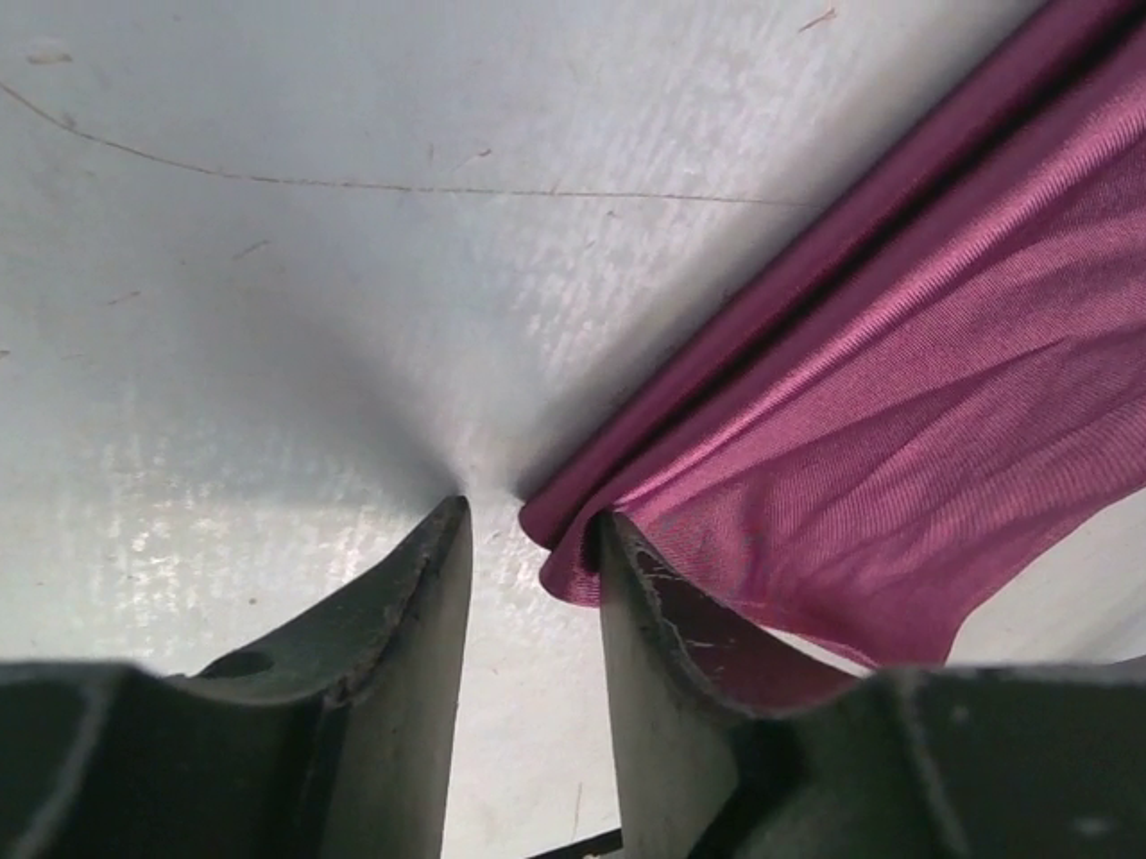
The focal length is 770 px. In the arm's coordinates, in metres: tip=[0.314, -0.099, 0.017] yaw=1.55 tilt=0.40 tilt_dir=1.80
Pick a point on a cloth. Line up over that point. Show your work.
Cloth: at (1010, 335)
Going straight down, the gripper lands at: (514, 495)
Offset right in the picture ≈ 0.118 m
Offset up in the picture ≈ 0.010 m
Picture right, in the arm's axes = (cos(yaw), sin(yaw)) = (cos(1.55), sin(1.55)) = (0.021, 1.000)
Picture up, in the arm's axes = (-sin(yaw), cos(yaw)) = (-1.000, 0.021)
Move = offset right × picture right + offset up × picture up = 0.118 × (0.021, 1.000) + 0.010 × (-1.000, 0.021) = (-0.008, 0.118) m
Target = tip + move = (0.314, -0.099) + (-0.008, 0.118) = (0.306, 0.019) m
Distance to move = √((-0.008)² + 0.118²) = 0.118 m
Lined up before the move (within 0.02 m)? 0.118 ≥ 0.02, so no
